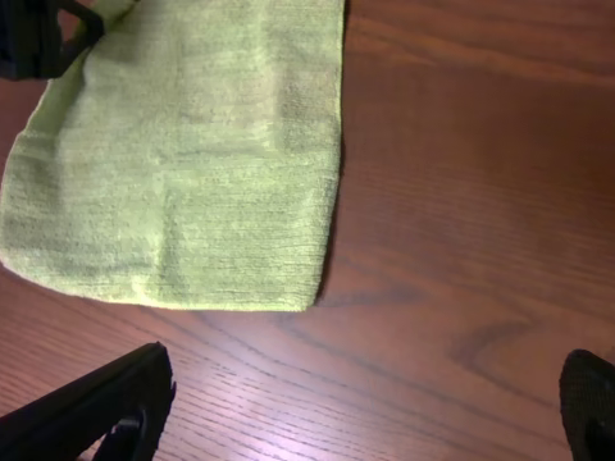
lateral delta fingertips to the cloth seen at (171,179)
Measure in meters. 0.166 left
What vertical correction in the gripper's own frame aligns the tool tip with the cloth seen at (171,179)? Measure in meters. 0.038 down
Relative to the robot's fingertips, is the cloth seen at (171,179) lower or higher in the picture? higher
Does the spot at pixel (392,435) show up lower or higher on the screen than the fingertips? lower
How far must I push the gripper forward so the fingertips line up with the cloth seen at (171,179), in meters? 0.267
